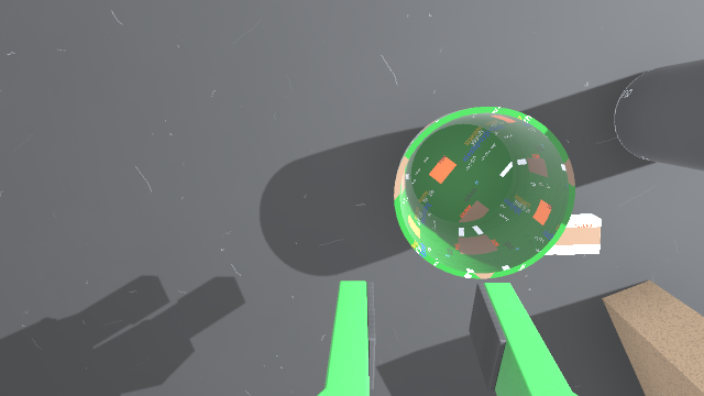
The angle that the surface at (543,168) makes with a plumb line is 4°.
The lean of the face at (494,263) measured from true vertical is 1°.
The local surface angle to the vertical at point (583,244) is 90°.
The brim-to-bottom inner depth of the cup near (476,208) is 7 centimeters.
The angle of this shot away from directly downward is 14°.
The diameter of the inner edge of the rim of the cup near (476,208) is 7 centimeters.
